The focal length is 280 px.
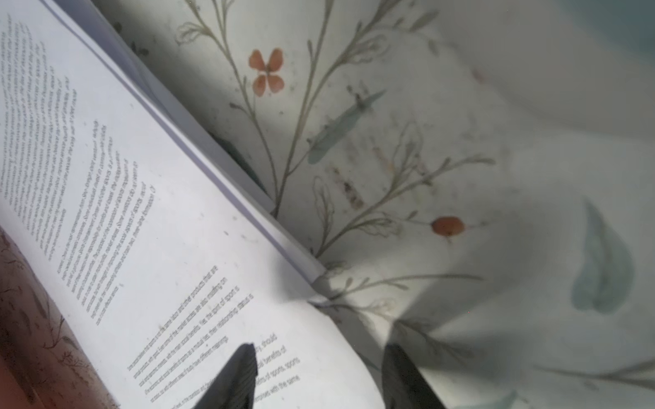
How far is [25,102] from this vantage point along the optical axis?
0.14 metres

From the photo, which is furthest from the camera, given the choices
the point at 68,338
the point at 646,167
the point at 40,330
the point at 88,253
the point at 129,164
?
the point at 40,330

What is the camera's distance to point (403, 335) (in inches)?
3.66

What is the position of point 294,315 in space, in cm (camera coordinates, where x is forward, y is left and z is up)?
(11.1, 1.4, -4.1)

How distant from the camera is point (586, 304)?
6.9cm

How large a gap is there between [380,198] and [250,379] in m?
0.07

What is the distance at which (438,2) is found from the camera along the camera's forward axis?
0.207 feet

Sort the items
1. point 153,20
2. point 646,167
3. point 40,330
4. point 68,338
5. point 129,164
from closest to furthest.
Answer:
point 646,167 → point 153,20 → point 129,164 → point 68,338 → point 40,330

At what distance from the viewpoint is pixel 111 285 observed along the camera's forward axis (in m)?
0.17

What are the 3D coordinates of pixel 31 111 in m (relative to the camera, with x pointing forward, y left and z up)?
(0.144, 0.159, 0.047)

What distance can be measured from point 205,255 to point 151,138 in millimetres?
50

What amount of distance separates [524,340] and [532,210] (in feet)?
0.11

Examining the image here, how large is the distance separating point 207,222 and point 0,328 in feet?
1.39

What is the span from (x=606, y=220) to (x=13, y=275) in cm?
39.1

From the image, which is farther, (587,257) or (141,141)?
(141,141)

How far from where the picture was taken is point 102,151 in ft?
0.42

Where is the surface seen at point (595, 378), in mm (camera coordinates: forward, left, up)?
(73, -68, -41)

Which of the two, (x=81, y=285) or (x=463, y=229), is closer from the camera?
(x=463, y=229)

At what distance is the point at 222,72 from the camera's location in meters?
0.09

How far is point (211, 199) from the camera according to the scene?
0.355 ft

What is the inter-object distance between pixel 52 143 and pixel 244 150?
0.419 feet

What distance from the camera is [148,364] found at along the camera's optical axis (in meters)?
0.17

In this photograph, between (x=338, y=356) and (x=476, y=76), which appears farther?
(x=338, y=356)
